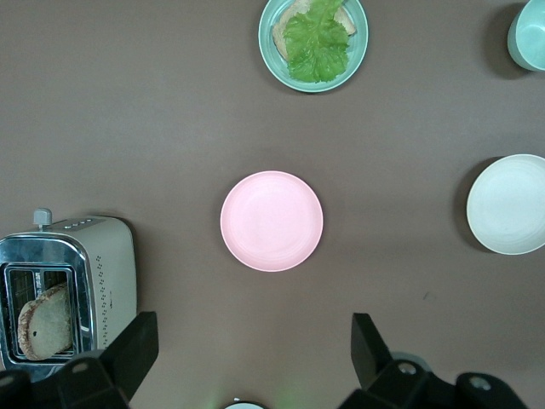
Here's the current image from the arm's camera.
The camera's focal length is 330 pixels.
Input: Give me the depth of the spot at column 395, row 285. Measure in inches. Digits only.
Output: 26.6
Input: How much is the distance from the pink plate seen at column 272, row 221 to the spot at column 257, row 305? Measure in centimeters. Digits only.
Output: 18.0
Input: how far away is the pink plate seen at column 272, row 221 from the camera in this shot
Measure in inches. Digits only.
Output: 25.7
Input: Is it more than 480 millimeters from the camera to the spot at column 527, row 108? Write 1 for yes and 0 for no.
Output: 1
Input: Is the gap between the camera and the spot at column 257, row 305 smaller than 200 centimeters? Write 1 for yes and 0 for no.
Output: 1
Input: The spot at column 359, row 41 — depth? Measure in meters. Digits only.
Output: 0.595
